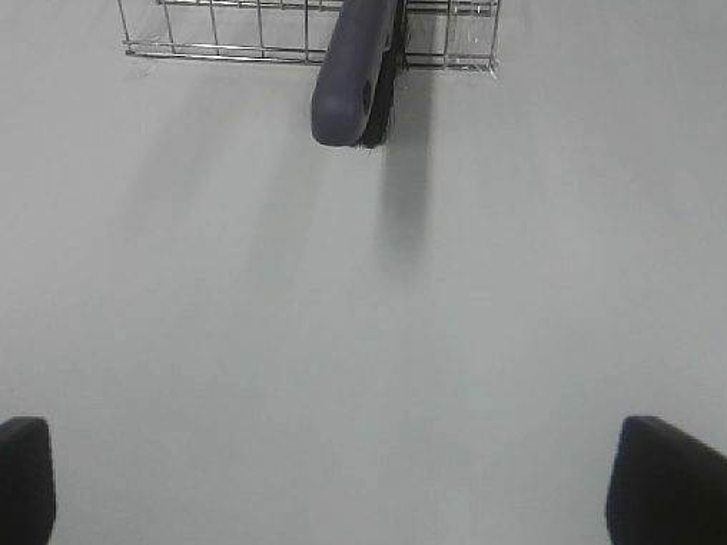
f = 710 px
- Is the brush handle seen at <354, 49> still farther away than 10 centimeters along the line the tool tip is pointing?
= Yes.
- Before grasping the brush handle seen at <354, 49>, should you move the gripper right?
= Yes.
